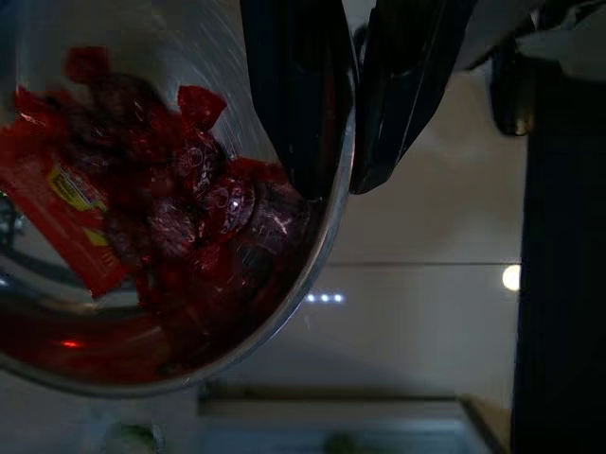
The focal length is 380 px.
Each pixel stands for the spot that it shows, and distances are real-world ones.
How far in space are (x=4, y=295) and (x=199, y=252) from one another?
0.272 ft

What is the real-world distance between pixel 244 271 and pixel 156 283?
39mm

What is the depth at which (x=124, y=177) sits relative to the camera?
0.453 ft

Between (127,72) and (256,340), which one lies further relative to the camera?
(127,72)

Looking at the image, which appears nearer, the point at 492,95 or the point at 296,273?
the point at 296,273

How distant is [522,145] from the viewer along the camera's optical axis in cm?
61.5

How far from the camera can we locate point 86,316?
15.4 cm

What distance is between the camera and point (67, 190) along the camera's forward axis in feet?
0.54

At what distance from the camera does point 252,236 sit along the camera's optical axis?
136 millimetres

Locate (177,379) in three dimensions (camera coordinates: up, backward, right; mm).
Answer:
(-46, -111, -37)

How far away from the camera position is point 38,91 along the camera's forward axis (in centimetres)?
14.8

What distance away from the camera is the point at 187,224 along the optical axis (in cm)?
13.8

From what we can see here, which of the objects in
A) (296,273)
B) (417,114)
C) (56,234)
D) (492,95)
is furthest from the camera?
(492,95)

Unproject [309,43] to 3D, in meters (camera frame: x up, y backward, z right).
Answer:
(0.031, -0.066, 0.001)

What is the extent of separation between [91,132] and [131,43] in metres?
0.04

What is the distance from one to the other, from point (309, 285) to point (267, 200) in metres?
0.04

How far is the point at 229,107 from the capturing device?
135 mm

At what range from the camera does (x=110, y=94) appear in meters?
0.14

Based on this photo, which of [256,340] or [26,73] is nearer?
[256,340]

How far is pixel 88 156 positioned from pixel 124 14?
5.3 centimetres

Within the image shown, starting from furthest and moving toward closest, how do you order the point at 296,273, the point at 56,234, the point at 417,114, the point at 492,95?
the point at 492,95 → the point at 56,234 → the point at 296,273 → the point at 417,114

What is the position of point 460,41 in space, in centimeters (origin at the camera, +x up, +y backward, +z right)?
(3.3, -6.9, 2.8)

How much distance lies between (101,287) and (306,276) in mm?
99
